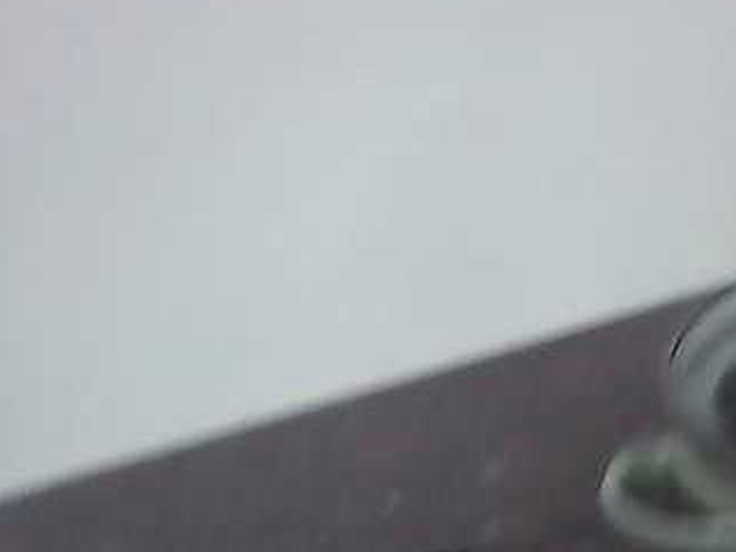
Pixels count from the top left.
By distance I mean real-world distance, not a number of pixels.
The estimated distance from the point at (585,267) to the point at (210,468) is 34 centimeters.
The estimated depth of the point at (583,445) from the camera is 65 centimeters.
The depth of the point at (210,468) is 76 centimeters.
